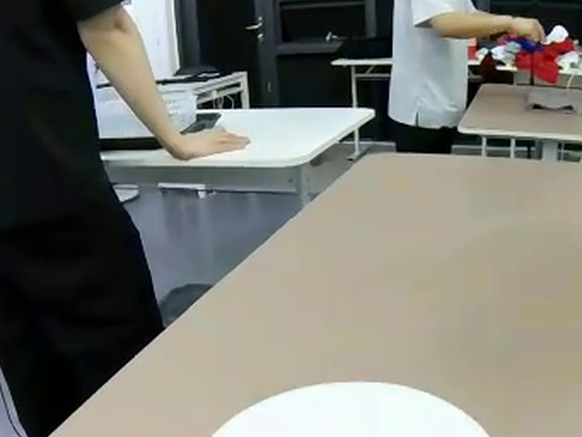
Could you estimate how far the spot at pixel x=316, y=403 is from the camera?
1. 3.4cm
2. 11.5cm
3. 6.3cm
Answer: 2
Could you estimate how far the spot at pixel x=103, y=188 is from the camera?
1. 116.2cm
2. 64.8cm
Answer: 1
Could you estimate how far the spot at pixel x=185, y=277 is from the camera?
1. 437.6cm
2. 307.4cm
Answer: 2
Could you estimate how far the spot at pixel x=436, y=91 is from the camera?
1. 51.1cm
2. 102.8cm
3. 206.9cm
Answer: 3
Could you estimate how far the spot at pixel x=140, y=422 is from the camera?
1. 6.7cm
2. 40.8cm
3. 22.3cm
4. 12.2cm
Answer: 2
